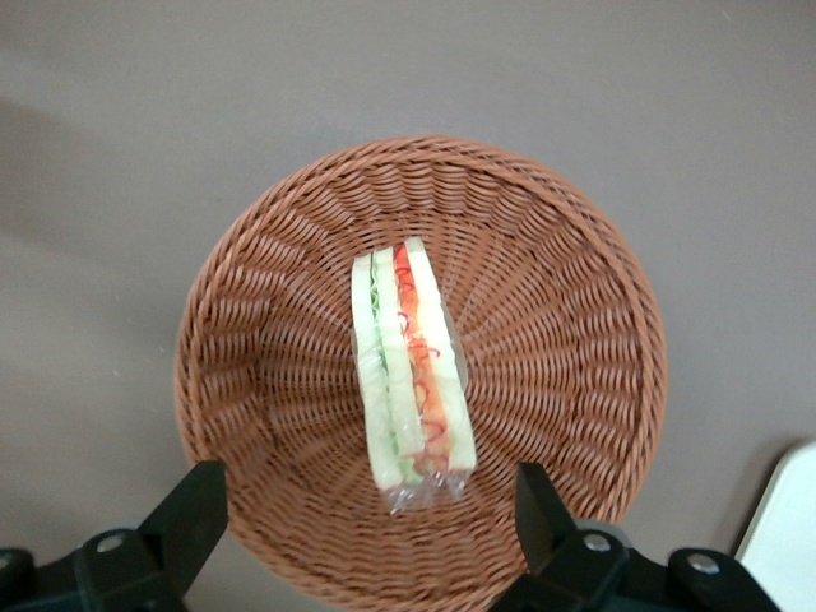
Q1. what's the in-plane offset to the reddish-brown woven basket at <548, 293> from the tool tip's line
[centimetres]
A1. 10.5 cm to the right, then 3.6 cm up

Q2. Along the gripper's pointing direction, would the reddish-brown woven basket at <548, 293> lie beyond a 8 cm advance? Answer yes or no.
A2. yes

